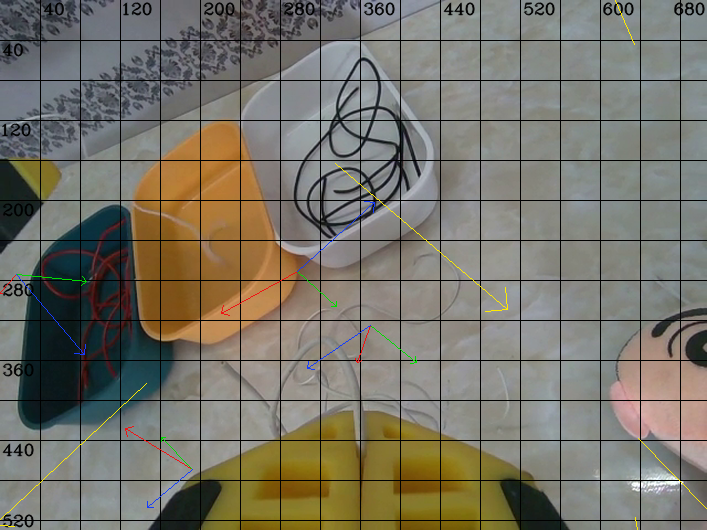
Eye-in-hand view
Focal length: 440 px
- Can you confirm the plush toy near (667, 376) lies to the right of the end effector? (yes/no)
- Yes
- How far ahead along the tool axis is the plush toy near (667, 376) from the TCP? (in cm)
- 10.5 cm
